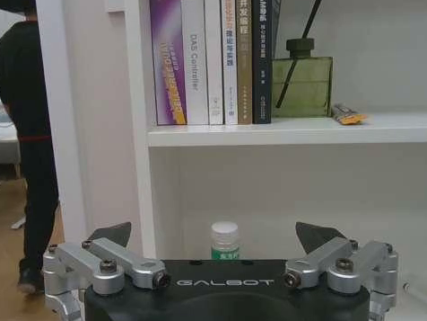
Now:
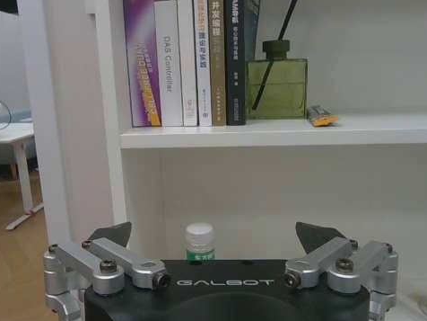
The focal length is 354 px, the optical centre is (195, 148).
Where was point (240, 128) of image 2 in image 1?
[266, 126]
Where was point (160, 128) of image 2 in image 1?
[185, 126]
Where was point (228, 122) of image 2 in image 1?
[254, 121]
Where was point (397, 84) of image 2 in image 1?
[418, 83]
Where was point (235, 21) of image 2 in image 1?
[263, 19]
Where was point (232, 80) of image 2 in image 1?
[259, 78]
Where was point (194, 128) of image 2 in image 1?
[219, 126]
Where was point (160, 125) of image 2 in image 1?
[185, 123]
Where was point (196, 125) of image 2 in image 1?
[221, 123]
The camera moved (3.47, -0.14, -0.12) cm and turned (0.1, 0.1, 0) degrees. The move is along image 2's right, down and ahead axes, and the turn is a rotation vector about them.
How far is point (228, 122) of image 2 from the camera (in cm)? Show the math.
Match in image 1: (254, 121)
Lens distortion: small
Corrected for the turn = (254, 121) rotated by (-0.1, -0.1, 0) degrees = (253, 122)
Shift in x = 253 - 228 = 25 px
Pixels from centre = 253 - 195 = 58 px
Depth = (focal length × move right - pixels from centre × move ahead) / shift = (354 × 3.47 - 58 × (-0.12)) / 25 = (1228.38 - (-6.96)) / 25 = 1235.34 / 25 = 49.4 cm
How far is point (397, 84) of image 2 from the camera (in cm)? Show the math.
Match in image 1: (418, 83)
Lens distortion: small
Corrected for the turn = (418, 83) rotated by (-0.1, -0.1, 0) degrees = (417, 84)
Shift in x = 417 - 397 = 20 px
Pixels from centre = 417 - 195 = 222 px
Depth = (focal length × move right - pixels from centre × move ahead) / shift = (354 × 3.47 - 222 × (-0.12)) / 20 = (1228.38 - (-26.64)) / 20 = 1255.02 / 20 = 62.8 cm
